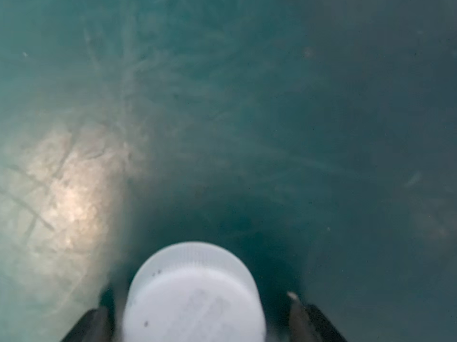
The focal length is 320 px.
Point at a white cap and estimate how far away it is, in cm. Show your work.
Pixel: (195, 327)
Edges: (122, 325), (265, 325)
Size in the image = 265 - 122 = 143 px
True size ≈ 3.5 cm
Distance = focal length * true size / size in the image = 320 * 3.5 / 143 = 7.8 cm
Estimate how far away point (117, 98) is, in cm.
8.7
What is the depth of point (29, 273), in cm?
9.3
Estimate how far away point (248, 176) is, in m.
0.09
